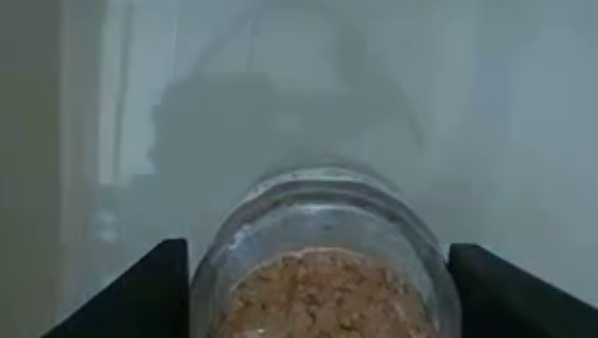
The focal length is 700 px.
In this image, the depth of the point at (482, 283) is roughly 93mm.
The camera is separated from the point at (319, 212) by 93mm.
The point at (112, 134) has a depth from the camera of 157mm.
The real-world distance between the point at (431, 164) and the point at (112, 134) is approximately 73mm.
Between the point at (401, 321) and the point at (487, 11), the lens is nearest to the point at (401, 321).
The distance between the camera and the point at (487, 82) comes out to 164mm.
The point at (431, 164) sits 163mm from the camera.
The straight-line distance between the point at (319, 212) and the point at (487, 11) is 91mm.
